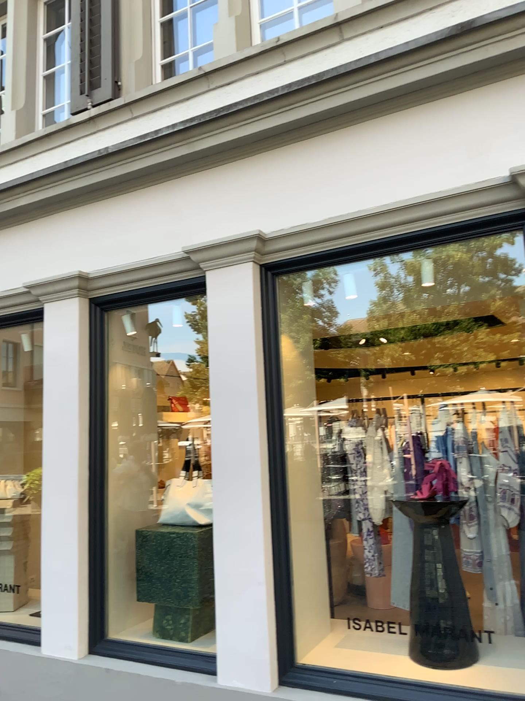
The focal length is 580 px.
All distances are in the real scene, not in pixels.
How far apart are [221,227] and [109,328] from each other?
1167 mm

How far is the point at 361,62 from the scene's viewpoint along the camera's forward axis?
9.13ft

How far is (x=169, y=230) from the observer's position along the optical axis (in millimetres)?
3461

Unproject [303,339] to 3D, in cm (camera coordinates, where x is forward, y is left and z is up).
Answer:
(394, -27, 6)

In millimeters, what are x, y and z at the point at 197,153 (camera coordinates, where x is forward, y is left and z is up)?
(3295, 377, 1102)

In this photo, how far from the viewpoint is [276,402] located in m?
3.19

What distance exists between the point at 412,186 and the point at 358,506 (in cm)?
208

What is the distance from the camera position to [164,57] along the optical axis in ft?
13.6

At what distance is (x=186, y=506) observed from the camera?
3688 mm

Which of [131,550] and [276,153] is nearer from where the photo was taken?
[276,153]

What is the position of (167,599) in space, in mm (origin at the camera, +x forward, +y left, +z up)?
(3836, 637, -1652)

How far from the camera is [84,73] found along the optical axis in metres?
3.98

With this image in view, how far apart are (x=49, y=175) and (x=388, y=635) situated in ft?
11.4

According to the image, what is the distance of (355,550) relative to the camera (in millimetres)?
3787

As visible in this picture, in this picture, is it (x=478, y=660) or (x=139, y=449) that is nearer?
(x=478, y=660)

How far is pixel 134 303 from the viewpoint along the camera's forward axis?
3.84 m

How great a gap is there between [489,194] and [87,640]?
3.32 meters

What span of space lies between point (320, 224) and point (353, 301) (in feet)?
3.44

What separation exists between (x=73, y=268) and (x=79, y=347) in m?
0.52

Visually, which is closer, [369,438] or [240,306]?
[240,306]

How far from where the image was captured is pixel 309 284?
3902 mm

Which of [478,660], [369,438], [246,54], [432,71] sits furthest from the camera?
[369,438]

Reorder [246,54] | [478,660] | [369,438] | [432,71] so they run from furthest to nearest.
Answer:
[369,438] → [246,54] → [478,660] → [432,71]
